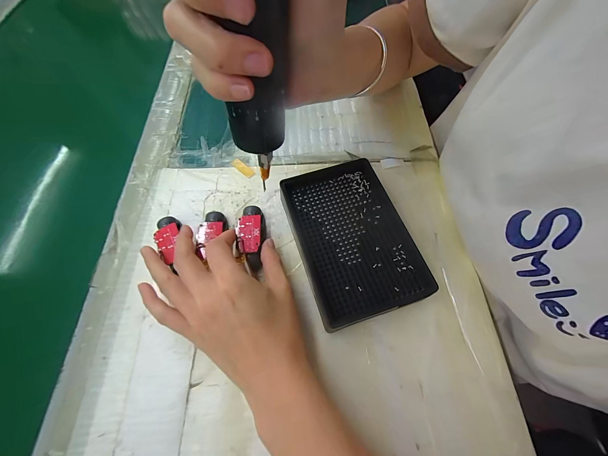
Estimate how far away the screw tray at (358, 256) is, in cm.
23.3
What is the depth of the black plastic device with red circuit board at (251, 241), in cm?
23.7
